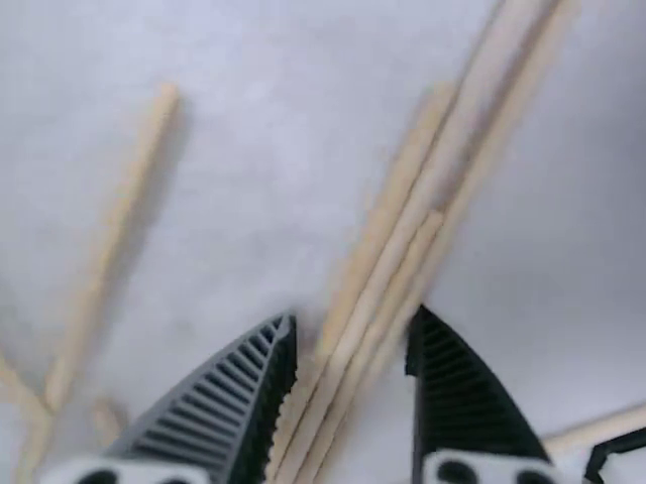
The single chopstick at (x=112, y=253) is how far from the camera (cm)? Somewhere near 13.6 cm.
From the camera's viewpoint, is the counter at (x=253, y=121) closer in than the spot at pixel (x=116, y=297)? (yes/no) yes
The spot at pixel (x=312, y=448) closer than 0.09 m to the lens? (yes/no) no
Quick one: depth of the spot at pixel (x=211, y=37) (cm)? The camera is 10.3 cm from the spot at pixel (x=211, y=37).
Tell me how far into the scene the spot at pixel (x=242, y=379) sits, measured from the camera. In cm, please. It's 11.7 cm away.
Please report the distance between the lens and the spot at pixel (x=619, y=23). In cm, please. Close to 9.9 cm.
